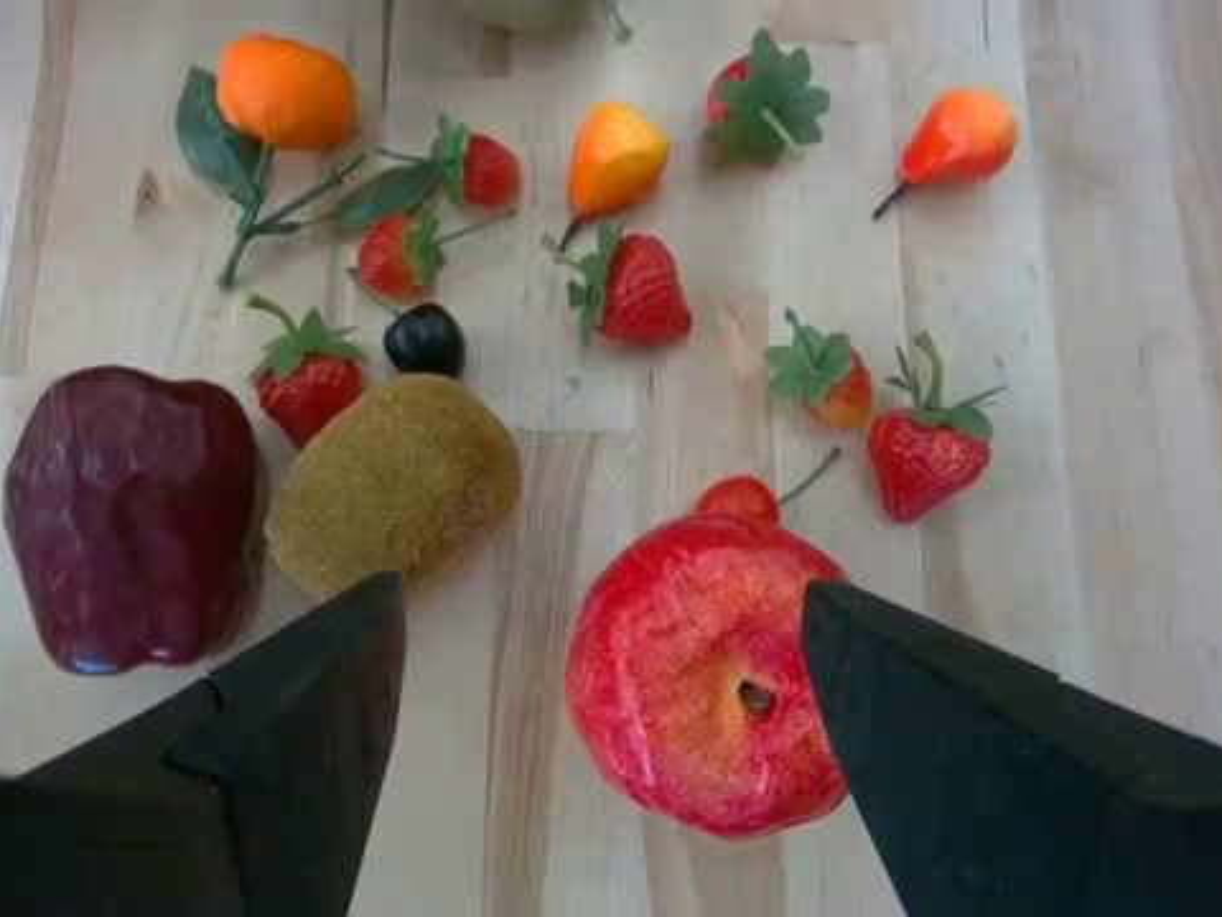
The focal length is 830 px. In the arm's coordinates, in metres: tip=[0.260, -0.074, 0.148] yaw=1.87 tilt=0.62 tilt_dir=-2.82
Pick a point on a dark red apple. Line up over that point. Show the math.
Dark red apple: pixel (131, 513)
Where the gripper would land: (582, 650)
Offset right in the image ~ -0.113 m
Offset up in the image ~ 0.033 m
Image right, in the arm's axes = (cos(yaw), sin(yaw)) = (cos(1.87), sin(1.87)) = (-0.295, 0.956)
Image up, in the arm's axes = (-sin(yaw), cos(yaw)) = (-0.956, -0.295)
Move = offset right * image right + offset up * image up = -0.113 * (-0.295, 0.956) + 0.033 * (-0.956, -0.295) = (0.002, -0.118) m
Target = tip + move = (0.260, -0.074) + (0.002, -0.118) = (0.262, -0.192) m
Length of the move = sqrt(0.002**2 + (-0.118)**2) = 0.118 m
Lined up before the move (within 0.02 m)? 0.118 >= 0.02, so no
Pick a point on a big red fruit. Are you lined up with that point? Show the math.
Big red fruit: pixel (703, 676)
Where the gripper would land: (582, 650)
Offset right in the image ~ 0.027 m
Offset up in the image ~ -0.006 m
Image right, in the arm's axes = (cos(yaw), sin(yaw)) = (cos(1.87), sin(1.87)) = (-0.295, 0.956)
Image up, in the arm's axes = (-sin(yaw), cos(yaw)) = (-0.956, -0.295)
Move = offset right * image right + offset up * image up = 0.027 * (-0.295, 0.956) + (-0.006) * (-0.956, -0.295) = (-0.002, 0.028) m
Target = tip + move = (0.260, -0.074) + (-0.002, 0.028) = (0.258, -0.046) m
Length of the move = sqrt((-0.002)**2 + 0.028**2) = 0.028 m
Lined up (within 0.02 m)? 0.028 >= 0.02, so no
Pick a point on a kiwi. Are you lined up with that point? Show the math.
Kiwi: pixel (393, 482)
Where the gripper would land: (582, 650)
Offset right in the image ~ -0.047 m
Offset up in the image ~ 0.042 m
Image right, in the arm's axes = (cos(yaw), sin(yaw)) = (cos(1.87), sin(1.87)) = (-0.295, 0.956)
Image up, in the arm's axes = (-sin(yaw), cos(yaw)) = (-0.956, -0.295)
Move = offset right * image right + offset up * image up = -0.047 * (-0.295, 0.956) + 0.042 * (-0.956, -0.295) = (-0.026, -0.057) m
Target = tip + move = (0.260, -0.074) + (-0.026, -0.057) = (0.234, -0.131) m
Length of the move = sqrt((-0.026)**2 + (-0.057)**2) = 0.063 m
Lined up (within 0.02 m)? 0.063 >= 0.02, so no
